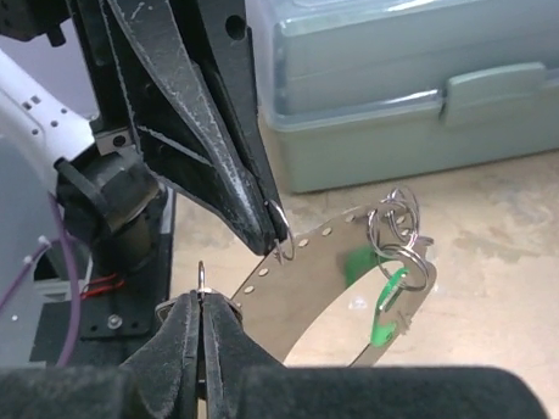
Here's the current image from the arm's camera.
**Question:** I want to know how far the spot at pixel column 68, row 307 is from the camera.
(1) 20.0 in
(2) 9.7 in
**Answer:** (1)

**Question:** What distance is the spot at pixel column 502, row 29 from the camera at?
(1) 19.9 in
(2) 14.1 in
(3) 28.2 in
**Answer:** (1)

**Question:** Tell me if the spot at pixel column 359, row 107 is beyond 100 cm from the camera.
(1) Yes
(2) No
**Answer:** (2)

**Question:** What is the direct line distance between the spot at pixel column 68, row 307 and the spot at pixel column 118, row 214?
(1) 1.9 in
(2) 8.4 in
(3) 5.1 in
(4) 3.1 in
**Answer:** (3)

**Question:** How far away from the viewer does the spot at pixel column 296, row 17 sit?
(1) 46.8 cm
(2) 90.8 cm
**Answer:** (1)

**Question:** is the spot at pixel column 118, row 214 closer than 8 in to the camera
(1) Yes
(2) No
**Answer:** (2)

